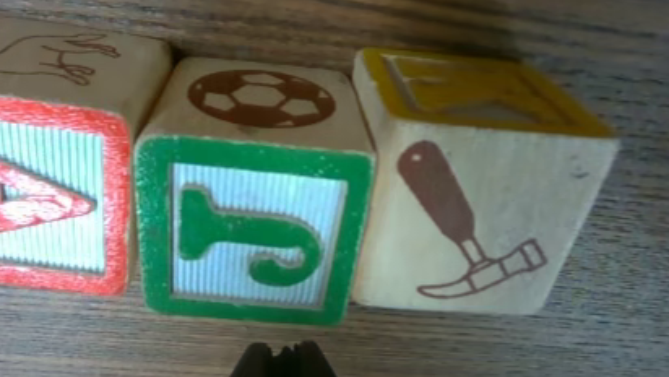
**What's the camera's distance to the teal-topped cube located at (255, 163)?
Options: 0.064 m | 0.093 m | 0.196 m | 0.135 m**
0.064 m

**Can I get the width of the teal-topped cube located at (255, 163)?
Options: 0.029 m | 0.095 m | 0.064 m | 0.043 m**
0.029 m

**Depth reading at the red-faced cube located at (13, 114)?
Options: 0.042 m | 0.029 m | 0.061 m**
0.061 m

